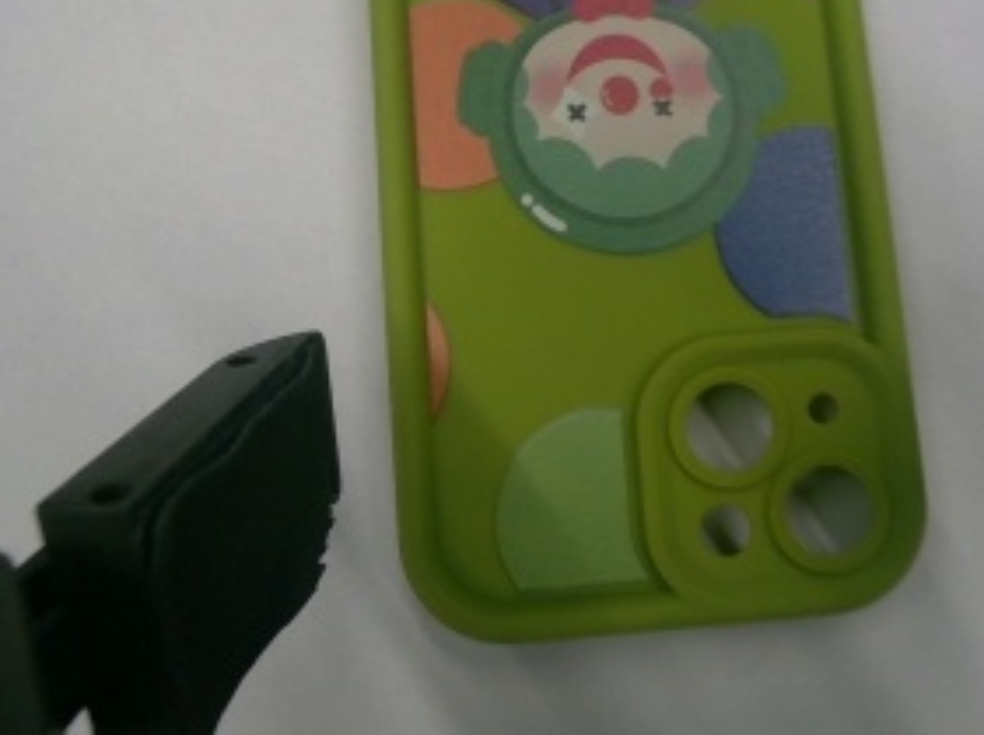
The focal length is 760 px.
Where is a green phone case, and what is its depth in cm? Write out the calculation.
Pixel: (653, 264)
Edges: (386, 272), (890, 240)
Apparent size = √((890 - 386)² + (272 - 240)²) = 505 px
Real size ≈ 7.7 cm
Distance from the camera = focal length · real size / apparent size = 760 · 7.7 / 505 = 11.6 cm
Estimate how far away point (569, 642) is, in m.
0.118
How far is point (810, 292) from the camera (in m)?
0.113
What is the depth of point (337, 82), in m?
0.128
